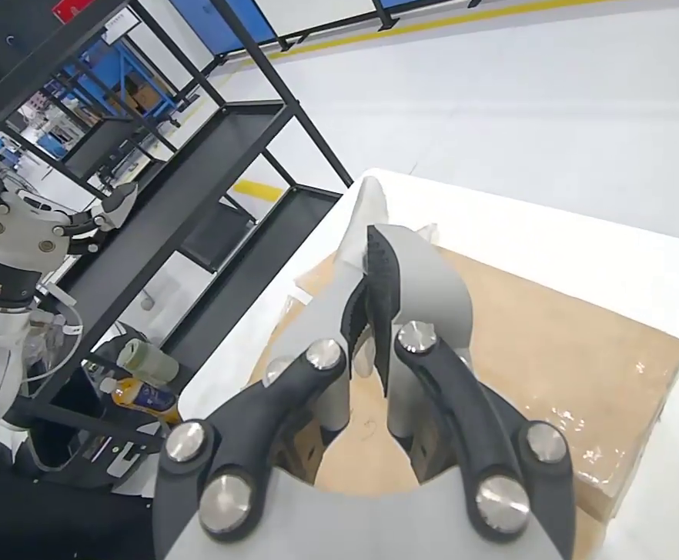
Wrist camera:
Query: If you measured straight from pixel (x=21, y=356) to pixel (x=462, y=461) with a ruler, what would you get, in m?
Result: 0.450
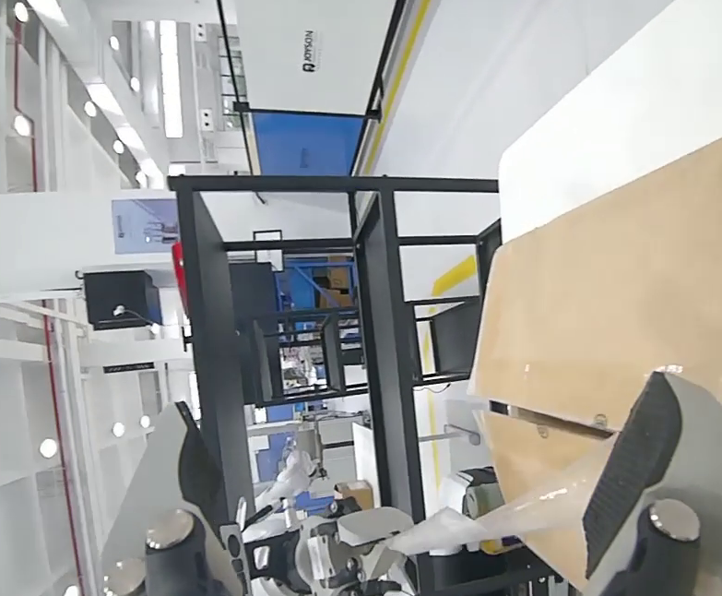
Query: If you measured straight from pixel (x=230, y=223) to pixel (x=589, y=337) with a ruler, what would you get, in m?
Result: 4.104
